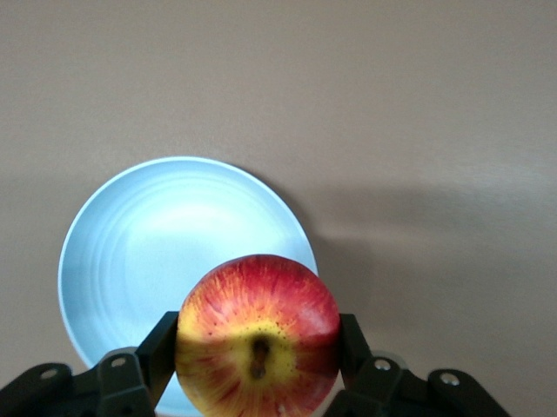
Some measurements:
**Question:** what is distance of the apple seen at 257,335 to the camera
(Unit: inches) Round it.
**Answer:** approximately 5 in

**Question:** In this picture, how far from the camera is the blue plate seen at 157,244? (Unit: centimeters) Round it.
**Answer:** approximately 27 cm

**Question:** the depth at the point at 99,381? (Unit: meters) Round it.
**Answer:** approximately 0.10 m

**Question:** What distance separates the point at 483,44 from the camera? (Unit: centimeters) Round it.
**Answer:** approximately 25 cm

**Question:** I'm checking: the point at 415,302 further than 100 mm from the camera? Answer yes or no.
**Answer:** yes

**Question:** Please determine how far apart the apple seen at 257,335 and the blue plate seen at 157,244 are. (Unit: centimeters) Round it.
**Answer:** approximately 17 cm

